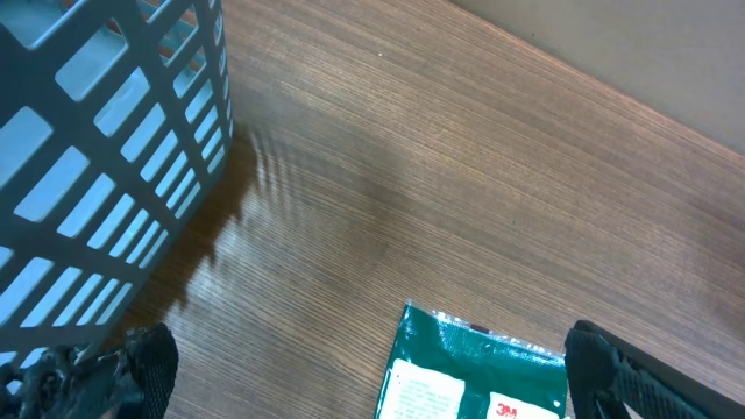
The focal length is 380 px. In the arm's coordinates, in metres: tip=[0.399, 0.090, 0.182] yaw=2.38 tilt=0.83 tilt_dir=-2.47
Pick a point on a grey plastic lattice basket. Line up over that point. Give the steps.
Grey plastic lattice basket: pixel (118, 122)
Where the gripper would land: (331, 351)
Offset right in the image ≈ -0.094 m
Offset up in the image ≈ 0.079 m
Image right, in the arm's axes = (cos(yaw), sin(yaw)) = (cos(2.38), sin(2.38)) = (-0.724, 0.690)
Image up, in the arm's axes = (-sin(yaw), cos(yaw)) = (-0.690, -0.724)
Move = offset right * image right + offset up * image up = -0.094 * (-0.724, 0.690) + 0.079 * (-0.690, -0.724) = (0.014, -0.122) m
Target = tip + move = (0.399, 0.090) + (0.014, -0.122) = (0.413, -0.032) m
Distance to move = sqrt(0.014^2 + (-0.122)^2) = 0.123 m
Already lined up (within 0.02 m)? 0.123 >= 0.02, so no
